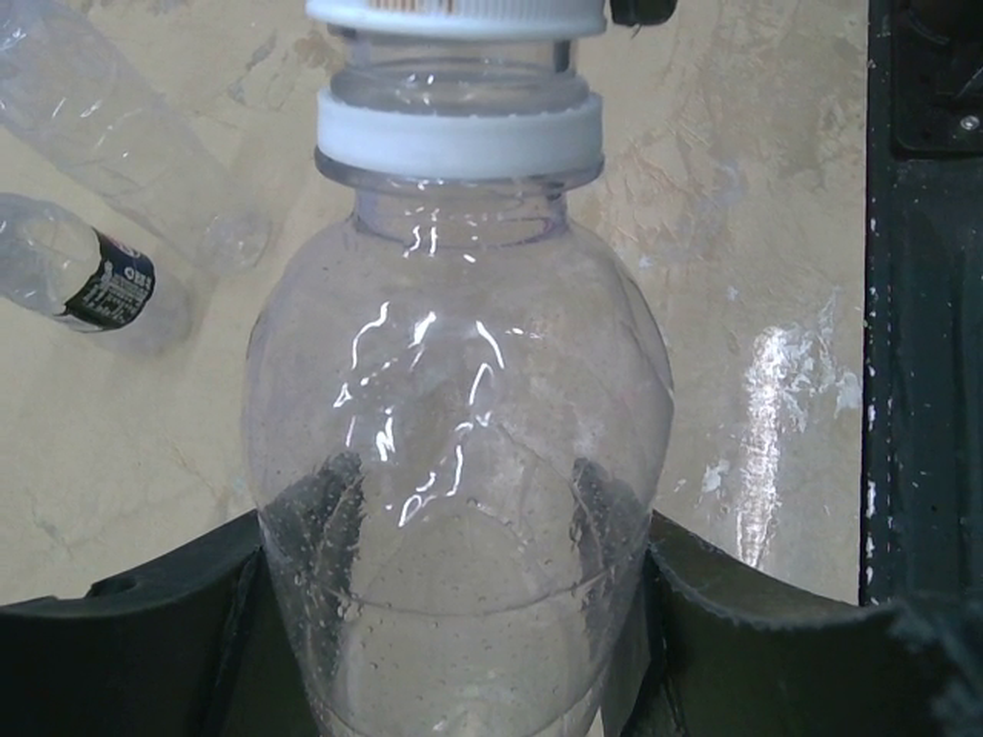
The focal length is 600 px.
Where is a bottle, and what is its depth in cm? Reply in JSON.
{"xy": [77, 103], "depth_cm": 27.7}
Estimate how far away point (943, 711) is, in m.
0.033
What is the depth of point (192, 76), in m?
0.480
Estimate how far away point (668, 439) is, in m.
0.329
